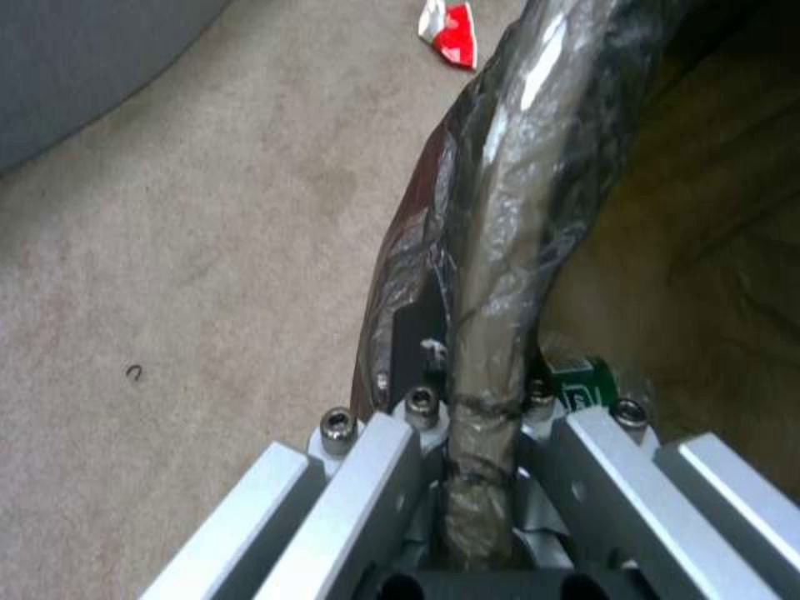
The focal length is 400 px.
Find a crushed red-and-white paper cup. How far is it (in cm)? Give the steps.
Location: (446, 27)
Opposite edges: (419, 35), (474, 35)
Size in pixels = 474 - 419 = 55 px
Real size ~ 10.0 cm
Depth = focal length * real size / size in pixels = 400 * 10.0 / 55 = 72.7 cm
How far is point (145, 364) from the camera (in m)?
0.408
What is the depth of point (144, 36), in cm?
57.8
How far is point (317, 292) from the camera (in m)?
0.475
